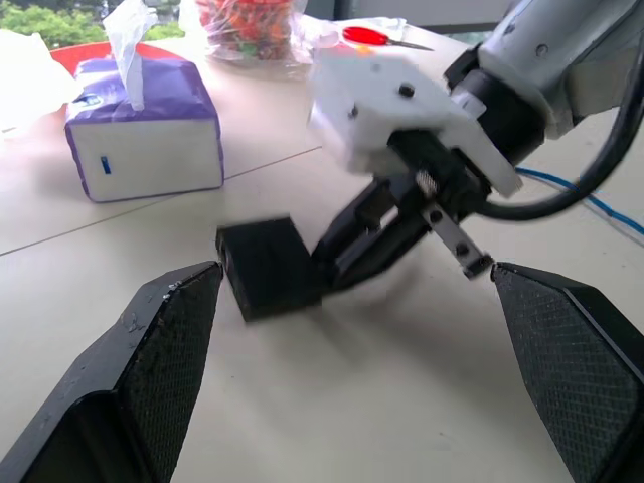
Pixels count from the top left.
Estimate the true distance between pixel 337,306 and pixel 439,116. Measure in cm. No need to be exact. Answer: 11 centimeters
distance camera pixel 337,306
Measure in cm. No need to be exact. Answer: 22 centimeters
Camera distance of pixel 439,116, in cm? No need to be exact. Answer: 14 centimeters
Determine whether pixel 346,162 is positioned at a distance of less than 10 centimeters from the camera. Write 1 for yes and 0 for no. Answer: 0
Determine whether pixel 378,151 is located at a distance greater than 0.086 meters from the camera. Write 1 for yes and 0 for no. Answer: 1
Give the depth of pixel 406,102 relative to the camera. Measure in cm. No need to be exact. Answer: 14 centimeters
